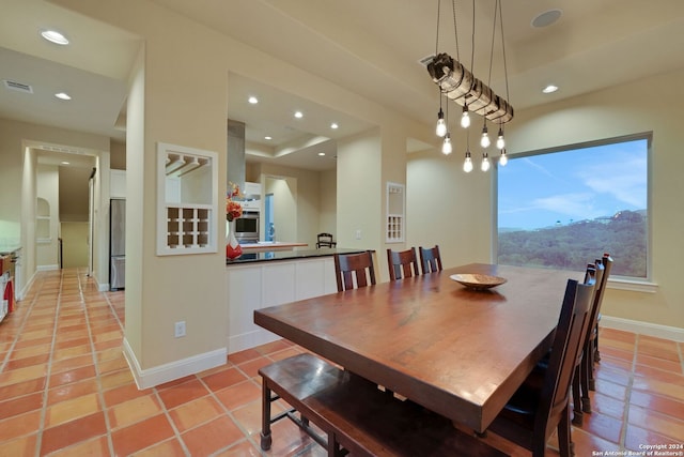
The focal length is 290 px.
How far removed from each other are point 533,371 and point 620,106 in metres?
3.65

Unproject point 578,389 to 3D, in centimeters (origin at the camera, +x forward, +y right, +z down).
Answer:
(182, 147, 99)

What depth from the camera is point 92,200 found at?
21.2 ft

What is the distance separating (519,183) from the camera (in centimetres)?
433

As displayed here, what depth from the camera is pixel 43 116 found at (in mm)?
4137

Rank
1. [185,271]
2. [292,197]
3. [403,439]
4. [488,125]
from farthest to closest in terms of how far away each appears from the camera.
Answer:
[292,197], [488,125], [185,271], [403,439]

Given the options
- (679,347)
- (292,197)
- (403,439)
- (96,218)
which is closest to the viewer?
(403,439)

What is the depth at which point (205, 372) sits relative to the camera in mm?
2402

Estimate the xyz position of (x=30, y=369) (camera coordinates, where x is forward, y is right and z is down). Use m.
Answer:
(2.40, -2.55, 1.15)

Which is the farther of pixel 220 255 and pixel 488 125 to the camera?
pixel 488 125

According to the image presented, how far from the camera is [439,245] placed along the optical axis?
16.6 ft

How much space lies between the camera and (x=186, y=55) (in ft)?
7.66

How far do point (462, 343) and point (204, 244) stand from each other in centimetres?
214

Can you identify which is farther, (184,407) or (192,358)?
(192,358)

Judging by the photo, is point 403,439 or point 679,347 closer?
point 403,439

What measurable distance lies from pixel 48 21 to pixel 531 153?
5188 millimetres

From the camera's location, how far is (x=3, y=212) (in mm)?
4281

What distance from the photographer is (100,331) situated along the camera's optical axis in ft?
10.8

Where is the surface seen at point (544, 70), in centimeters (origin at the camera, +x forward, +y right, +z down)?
(316, 218, -170)

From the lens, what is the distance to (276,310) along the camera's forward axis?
150 centimetres

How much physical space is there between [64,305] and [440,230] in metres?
5.89

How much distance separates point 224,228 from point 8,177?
13.9ft

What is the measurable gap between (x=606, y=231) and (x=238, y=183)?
4.91 metres
